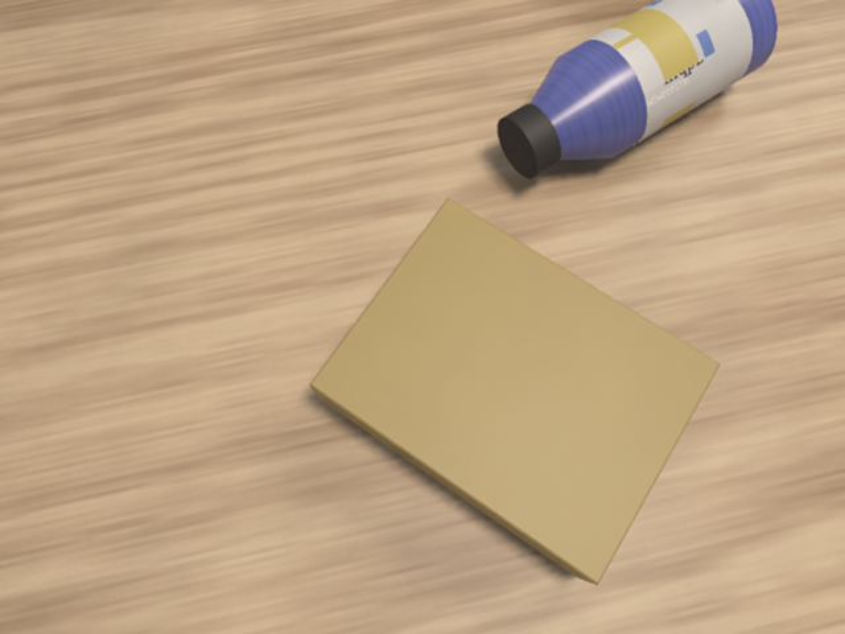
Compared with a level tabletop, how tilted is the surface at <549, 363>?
0 degrees.
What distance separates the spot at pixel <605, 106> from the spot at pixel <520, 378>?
4.8 inches.
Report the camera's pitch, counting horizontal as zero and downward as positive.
73 degrees.
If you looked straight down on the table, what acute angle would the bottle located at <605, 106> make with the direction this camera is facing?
55 degrees.
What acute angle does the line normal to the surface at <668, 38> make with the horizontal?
84 degrees.
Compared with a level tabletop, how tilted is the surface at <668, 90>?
50 degrees.
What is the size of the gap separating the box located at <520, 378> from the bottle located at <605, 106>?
1.3 inches.
